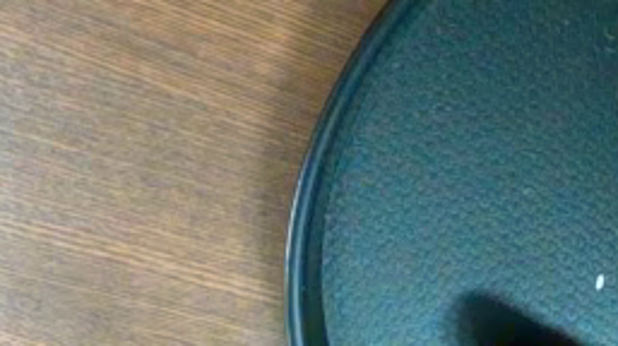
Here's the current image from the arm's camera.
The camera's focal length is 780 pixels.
Give me the depth of the surface at 607,279. 0.341 metres.
How far does the camera sit from the surface at 345,337? 0.342 metres.
How far into the scene is the surface at 263,138, counting from the camera? 0.317 metres.
Find the depth of the surface at 520,70. 0.312 metres.
